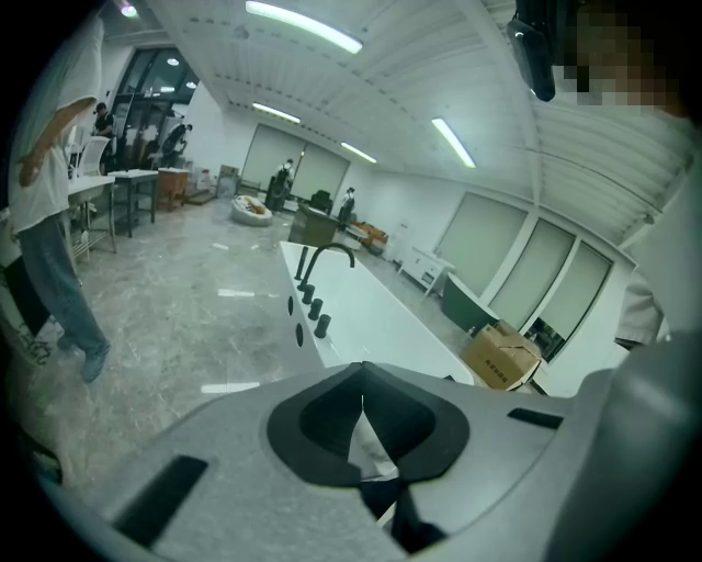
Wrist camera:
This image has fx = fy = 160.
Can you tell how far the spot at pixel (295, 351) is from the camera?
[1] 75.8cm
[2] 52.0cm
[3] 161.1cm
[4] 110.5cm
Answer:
1
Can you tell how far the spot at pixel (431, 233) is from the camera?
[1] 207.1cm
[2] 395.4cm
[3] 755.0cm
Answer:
2
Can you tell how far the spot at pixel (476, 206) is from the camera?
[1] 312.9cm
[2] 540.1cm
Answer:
1
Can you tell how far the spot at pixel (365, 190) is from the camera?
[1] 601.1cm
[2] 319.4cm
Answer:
1
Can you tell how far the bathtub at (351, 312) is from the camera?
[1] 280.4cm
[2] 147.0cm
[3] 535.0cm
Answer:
2
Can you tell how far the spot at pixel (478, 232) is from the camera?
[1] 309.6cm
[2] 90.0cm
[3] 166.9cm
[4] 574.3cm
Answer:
1
